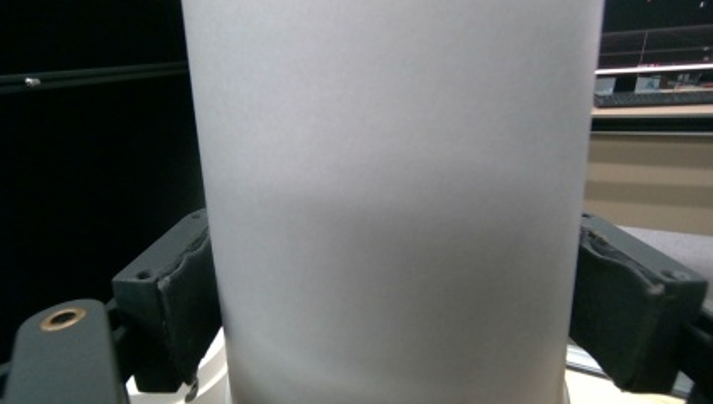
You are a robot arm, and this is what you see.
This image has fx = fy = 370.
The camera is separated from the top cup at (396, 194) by 49 mm.
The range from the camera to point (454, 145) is 47 mm.
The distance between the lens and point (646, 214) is 1312 mm.
